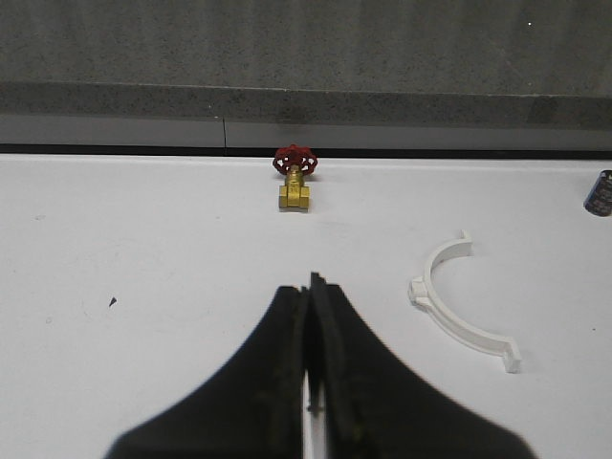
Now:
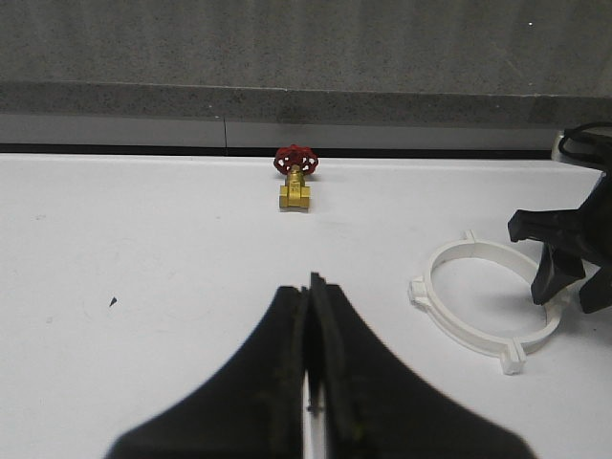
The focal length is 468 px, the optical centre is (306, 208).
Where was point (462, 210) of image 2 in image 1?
[461, 210]
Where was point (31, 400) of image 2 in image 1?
[30, 400]
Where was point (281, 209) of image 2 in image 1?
[280, 210]
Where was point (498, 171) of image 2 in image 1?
[497, 171]
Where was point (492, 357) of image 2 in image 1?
[494, 355]
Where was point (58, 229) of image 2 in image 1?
[58, 230]
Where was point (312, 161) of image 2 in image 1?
[311, 161]
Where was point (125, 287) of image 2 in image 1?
[125, 287]
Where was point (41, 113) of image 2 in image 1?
[40, 113]
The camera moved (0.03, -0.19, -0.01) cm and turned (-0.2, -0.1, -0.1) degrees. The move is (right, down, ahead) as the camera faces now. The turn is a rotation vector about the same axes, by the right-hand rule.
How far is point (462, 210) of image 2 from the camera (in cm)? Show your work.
In image 1: (461, 210)
Lens distortion: small
With the camera's turn undone = (461, 210) rotated by (0.2, 0.1, 0.1) degrees = (462, 209)
Parallax in y = 209 - 210 = -1 px, too small to triangulate
Estimated depth ≈ 53.8 cm
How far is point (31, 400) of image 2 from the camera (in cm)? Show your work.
In image 1: (30, 400)
Lens distortion: small
With the camera's turn undone = (30, 400) rotated by (0.2, 0.1, 0.1) degrees = (31, 397)
Parallax in y = 397 - 400 = -3 px, too small to triangulate
Estimated depth ≈ 35.0 cm
